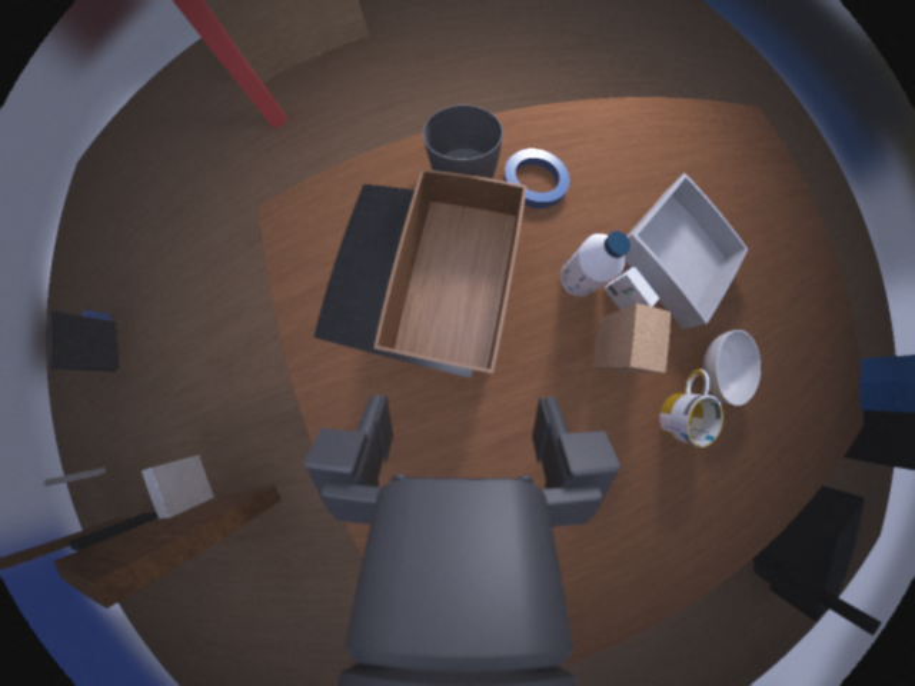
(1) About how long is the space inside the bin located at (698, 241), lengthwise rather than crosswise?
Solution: 7.6 inches.
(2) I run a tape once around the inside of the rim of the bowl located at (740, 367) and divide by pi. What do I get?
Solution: 4.8 inches.
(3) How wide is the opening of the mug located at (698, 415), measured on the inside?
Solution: 2.9 inches.
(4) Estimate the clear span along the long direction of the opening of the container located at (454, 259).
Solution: 9.8 inches.
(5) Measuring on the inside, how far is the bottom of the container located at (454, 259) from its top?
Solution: 3.5 inches.
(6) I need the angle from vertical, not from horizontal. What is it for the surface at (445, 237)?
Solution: 90°.
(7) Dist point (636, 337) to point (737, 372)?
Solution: 12.8 inches.
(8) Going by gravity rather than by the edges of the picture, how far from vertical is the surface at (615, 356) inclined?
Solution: 0°.
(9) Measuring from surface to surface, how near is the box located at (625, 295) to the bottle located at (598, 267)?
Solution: 0.6 inches.
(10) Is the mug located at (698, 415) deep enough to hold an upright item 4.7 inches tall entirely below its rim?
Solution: No.
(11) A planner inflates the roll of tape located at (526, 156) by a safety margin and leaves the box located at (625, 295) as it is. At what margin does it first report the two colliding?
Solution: 6.2 inches.
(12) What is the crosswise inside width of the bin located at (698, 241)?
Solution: 6.8 inches.
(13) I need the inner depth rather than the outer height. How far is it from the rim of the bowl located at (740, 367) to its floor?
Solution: 2.5 inches.
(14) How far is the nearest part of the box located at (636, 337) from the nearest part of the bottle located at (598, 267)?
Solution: 1.6 inches.
